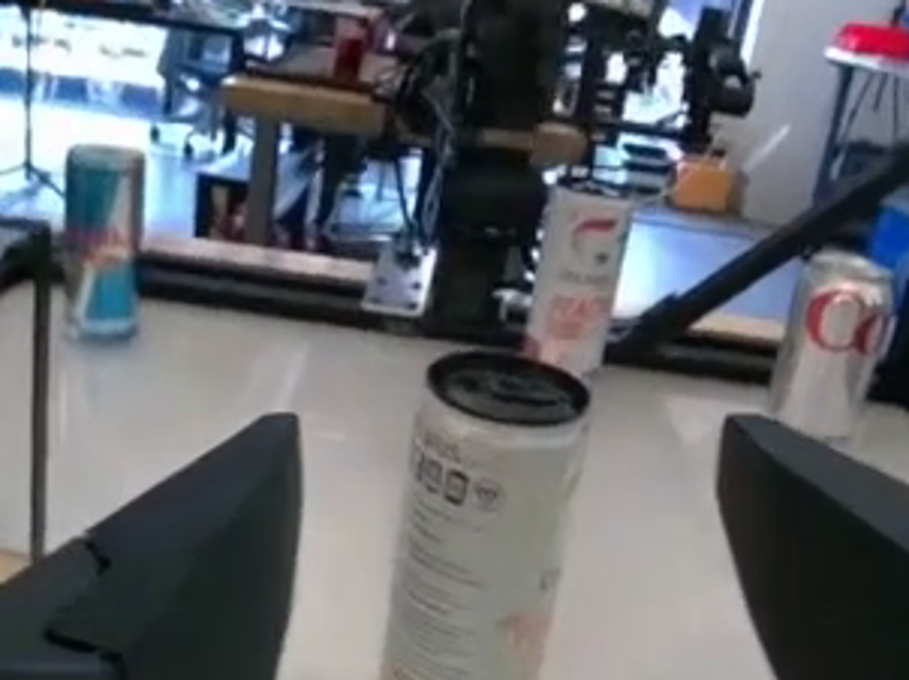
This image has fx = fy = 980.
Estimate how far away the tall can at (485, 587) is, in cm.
32.1
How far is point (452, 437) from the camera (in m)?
0.30
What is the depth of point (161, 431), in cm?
58.7
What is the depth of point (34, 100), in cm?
432.6
